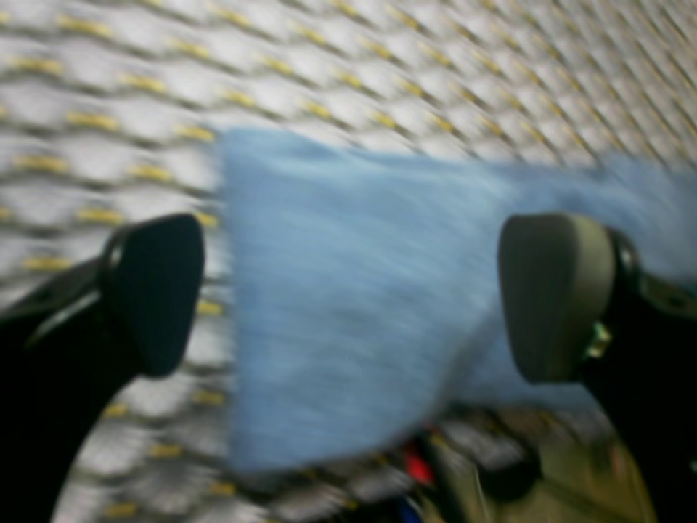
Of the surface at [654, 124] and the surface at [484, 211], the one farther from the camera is the surface at [654, 124].
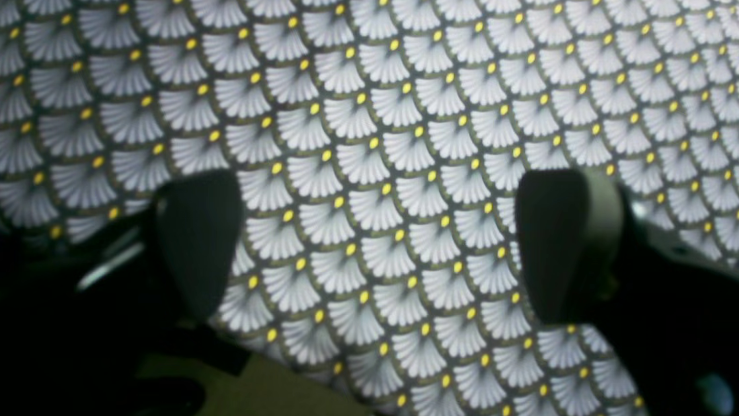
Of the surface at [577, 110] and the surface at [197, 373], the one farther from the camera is the surface at [197, 373].
